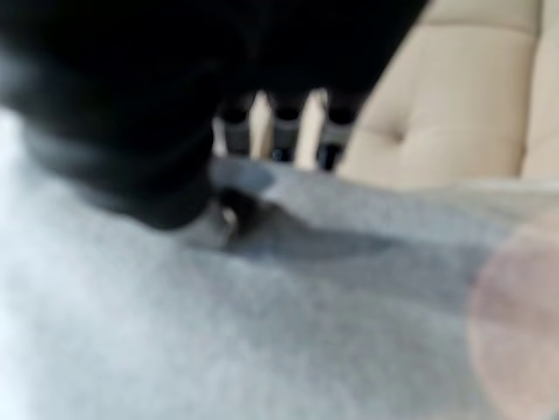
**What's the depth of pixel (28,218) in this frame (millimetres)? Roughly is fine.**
115

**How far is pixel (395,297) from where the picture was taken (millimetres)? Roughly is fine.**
99

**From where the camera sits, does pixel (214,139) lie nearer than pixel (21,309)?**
yes

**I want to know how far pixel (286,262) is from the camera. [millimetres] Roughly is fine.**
103

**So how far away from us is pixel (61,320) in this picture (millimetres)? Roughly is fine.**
96

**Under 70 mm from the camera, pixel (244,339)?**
no

